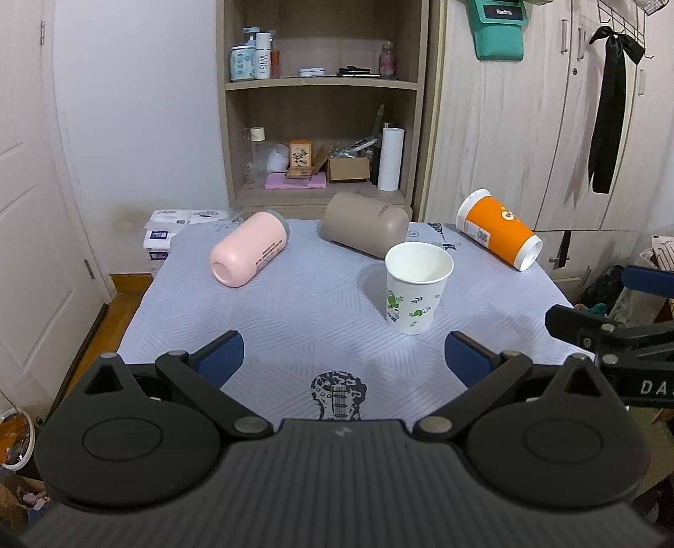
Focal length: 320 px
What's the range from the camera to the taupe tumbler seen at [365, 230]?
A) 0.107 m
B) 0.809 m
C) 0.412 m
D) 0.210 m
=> C
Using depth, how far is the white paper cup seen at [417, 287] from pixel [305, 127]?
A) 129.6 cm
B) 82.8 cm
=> B
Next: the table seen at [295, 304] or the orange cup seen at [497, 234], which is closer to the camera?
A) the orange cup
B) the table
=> B
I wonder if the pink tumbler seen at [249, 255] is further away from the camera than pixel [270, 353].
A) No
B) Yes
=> B
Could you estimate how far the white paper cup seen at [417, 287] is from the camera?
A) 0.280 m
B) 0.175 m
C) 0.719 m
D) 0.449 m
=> A
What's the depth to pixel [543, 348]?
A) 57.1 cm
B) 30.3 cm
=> B
